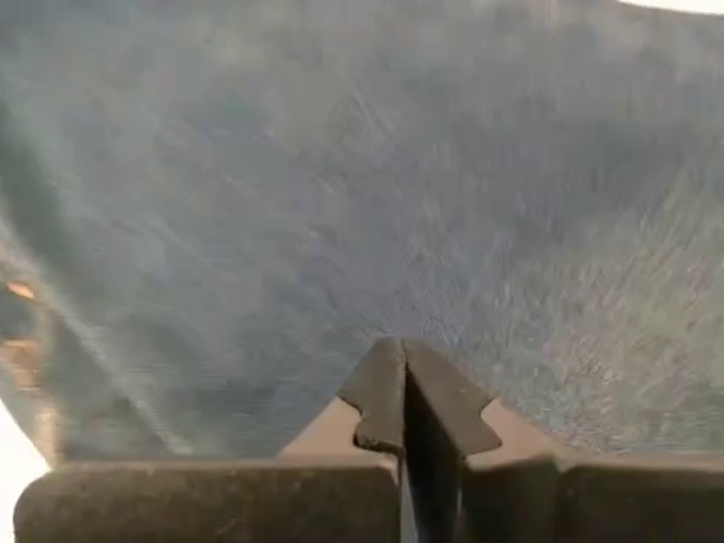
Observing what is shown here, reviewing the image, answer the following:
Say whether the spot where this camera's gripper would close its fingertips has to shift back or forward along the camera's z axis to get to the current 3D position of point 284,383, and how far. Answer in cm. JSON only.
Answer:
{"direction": "forward", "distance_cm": 2.9}

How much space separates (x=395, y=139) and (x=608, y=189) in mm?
67

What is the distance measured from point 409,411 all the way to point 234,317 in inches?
3.13

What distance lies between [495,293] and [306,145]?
3.07 inches

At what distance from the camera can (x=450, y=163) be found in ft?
0.511

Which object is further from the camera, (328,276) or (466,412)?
(328,276)

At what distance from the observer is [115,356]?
0.474 ft

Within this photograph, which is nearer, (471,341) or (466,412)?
(466,412)

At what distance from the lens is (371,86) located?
16.8cm

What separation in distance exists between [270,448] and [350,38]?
140 mm

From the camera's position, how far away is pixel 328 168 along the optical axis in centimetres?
16.0

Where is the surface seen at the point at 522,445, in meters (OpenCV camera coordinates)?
(0.020, 0.022, 0.061)

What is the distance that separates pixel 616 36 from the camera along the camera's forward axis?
0.160 meters

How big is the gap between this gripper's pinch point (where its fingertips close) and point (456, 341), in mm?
35

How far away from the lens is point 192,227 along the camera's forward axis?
6.29 inches

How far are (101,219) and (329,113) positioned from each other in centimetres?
8.6

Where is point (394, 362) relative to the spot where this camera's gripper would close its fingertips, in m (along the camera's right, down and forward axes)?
(-0.002, -0.003, -0.021)

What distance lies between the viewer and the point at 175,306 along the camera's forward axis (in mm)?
150

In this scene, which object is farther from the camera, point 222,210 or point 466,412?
point 222,210

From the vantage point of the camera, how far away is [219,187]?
16.4cm

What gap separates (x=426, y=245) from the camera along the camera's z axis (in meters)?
0.148

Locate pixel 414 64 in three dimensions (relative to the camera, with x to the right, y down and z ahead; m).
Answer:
(0.018, -0.071, 0.168)

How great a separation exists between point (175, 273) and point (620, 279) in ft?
0.438

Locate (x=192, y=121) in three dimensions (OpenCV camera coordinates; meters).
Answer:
(-0.061, -0.054, 0.174)

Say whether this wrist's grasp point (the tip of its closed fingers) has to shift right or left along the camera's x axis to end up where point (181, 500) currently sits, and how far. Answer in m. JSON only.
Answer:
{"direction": "left", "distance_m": 0.020}
